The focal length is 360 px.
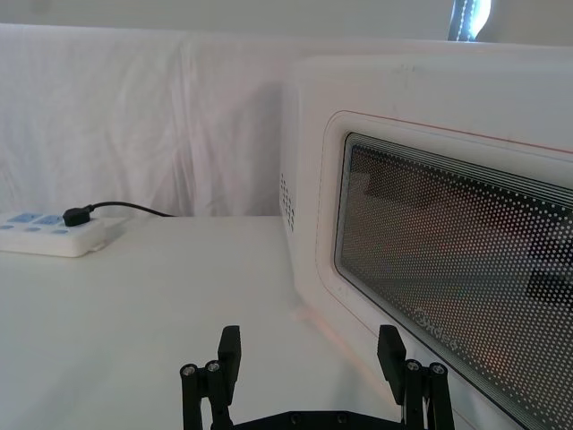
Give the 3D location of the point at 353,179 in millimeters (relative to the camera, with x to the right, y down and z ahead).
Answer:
(50, -28, 281)

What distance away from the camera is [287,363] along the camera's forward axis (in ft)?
1.017

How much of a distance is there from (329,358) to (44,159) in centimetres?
60.4

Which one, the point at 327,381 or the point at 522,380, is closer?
the point at 522,380

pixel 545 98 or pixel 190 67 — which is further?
pixel 190 67

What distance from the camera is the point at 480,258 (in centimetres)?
19.1

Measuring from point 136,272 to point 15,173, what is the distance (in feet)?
1.220

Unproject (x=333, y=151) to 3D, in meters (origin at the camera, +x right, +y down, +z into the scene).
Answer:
(0.036, -0.052, 0.294)

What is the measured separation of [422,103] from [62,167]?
644 millimetres

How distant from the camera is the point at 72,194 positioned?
64.7 centimetres

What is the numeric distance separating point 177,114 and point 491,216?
560mm

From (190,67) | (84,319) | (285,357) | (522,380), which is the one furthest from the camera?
(190,67)

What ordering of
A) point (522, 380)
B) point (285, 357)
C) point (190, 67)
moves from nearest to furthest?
point (522, 380), point (285, 357), point (190, 67)

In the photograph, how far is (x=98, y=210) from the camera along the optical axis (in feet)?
2.088

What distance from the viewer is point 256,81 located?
61.6cm

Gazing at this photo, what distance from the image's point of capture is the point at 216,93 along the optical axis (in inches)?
24.24

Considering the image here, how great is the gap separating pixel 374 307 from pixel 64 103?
0.609m

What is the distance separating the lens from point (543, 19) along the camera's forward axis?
85.0 centimetres

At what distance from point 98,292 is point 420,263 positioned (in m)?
0.356

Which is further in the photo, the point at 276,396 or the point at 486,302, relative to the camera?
the point at 276,396

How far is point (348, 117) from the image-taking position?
26.7cm

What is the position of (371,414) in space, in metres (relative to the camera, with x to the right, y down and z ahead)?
(0.061, 0.149, 0.263)

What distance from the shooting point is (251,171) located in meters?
0.669
